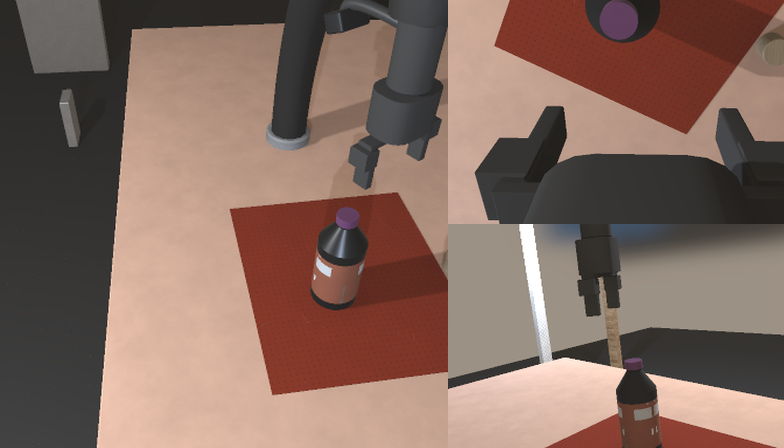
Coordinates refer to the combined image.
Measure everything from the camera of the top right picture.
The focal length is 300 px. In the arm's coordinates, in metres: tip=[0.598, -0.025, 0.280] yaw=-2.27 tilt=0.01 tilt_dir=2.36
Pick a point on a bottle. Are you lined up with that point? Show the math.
Bottle: at (621, 10)
Where the gripper would land: (642, 13)
Gap right in the picture ≈ -0.016 m
Gap up in the picture ≈ 0.043 m
Picture right, in the arm's axes = (cos(yaw), sin(yaw)) = (cos(-2.27), sin(-2.27)) = (-0.644, -0.765)
Picture up, in the arm's axes = (-sin(yaw), cos(yaw)) = (0.765, -0.644)
Move = gap right * picture right + gap up * picture up = -0.016 * (-0.644, -0.765) + 0.043 * (0.765, -0.644) = (0.043, -0.015) m
Goal = tip + move = (0.598, -0.025) + (0.043, -0.015) = (0.641, -0.040) m
Length of the move = sqrt(0.043^2 + (-0.015)^2) = 0.046 m
Lined up (within 0.02 m)? 0.046 >= 0.02, so no
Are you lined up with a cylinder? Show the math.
Cylinder: at (773, 49)
Where the gripper would land: (642, 13)
Gap right in the picture ≈ 0.169 m
Gap up in the picture ≈ -0.037 m
Picture right, in the arm's axes = (cos(yaw), sin(yaw)) = (cos(-2.27), sin(-2.27)) = (-0.644, -0.765)
Picture up, in the arm's axes = (-sin(yaw), cos(yaw)) = (0.765, -0.644)
Move = gap right * picture right + gap up * picture up = 0.169 * (-0.644, -0.765) + (-0.037) * (0.765, -0.644) = (-0.137, -0.105) m
Goal = tip + move = (0.598, -0.025) + (-0.137, -0.105) = (0.461, -0.130) m
Length of the move = sqrt((-0.137)^2 + (-0.105)^2) = 0.173 m
Lined up (within 0.02 m)? 0.173 >= 0.02, so no
